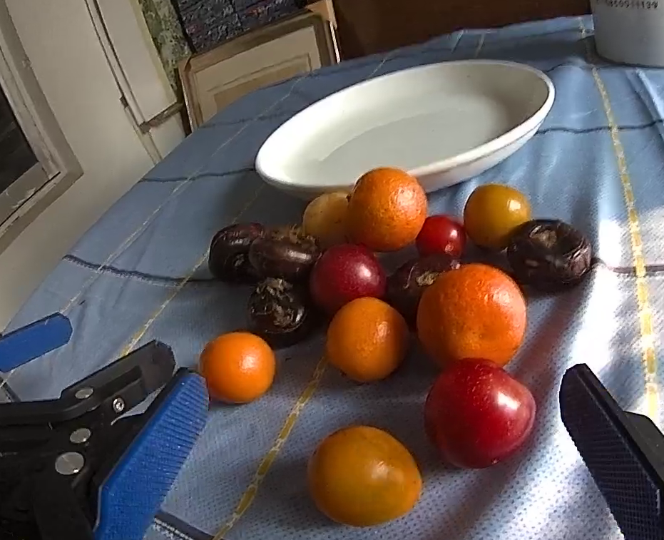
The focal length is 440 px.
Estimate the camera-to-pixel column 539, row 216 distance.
The distance from the camera to pixel column 539, row 216 is 23.5 cm.
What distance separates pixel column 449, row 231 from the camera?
Pixel column 449, row 231 lies at roughly 22.3 cm from the camera.
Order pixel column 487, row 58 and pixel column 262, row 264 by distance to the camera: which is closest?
Measured from the camera, the closer of pixel column 487, row 58 and pixel column 262, row 264 is pixel column 262, row 264.
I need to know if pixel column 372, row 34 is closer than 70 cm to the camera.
No.
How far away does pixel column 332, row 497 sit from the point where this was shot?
The estimated depth of pixel column 332, row 497 from the camera is 12.7 cm.
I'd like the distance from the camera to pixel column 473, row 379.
From where the picture was taken, pixel column 473, row 379 is about 13.6 cm away.
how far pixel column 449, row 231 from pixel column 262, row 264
Between pixel column 449, row 231 and pixel column 262, row 264, the distance is 10.0 cm.
